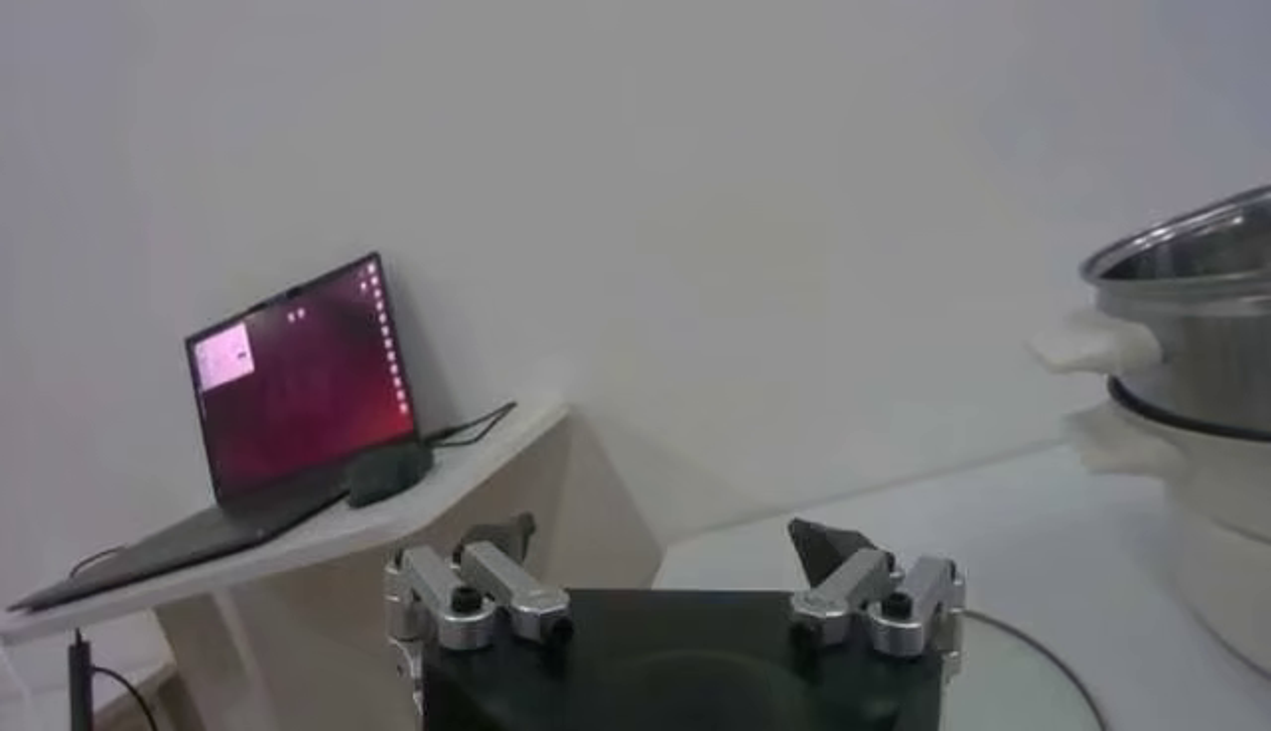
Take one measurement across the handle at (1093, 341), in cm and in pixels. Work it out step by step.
Actual span ≈ 6.7 cm
Edge pixels: (1033, 339), (1158, 344)
Span in the image = √((1158 − 1033)² + (344 − 339)²) = 125 px
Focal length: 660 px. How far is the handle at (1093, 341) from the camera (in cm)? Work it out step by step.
Depth = focal length × actual span ÷ span in the image = 660 × 6.7 ÷ 125 = 35.4 cm
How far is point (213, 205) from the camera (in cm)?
90.7
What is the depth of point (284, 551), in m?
0.53
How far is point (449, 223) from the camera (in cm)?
81.4
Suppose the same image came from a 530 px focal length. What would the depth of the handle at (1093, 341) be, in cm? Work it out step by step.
Depth = focal length × actual span ÷ span in the image = 530 × 6.7 ÷ 125 = 28.4 cm
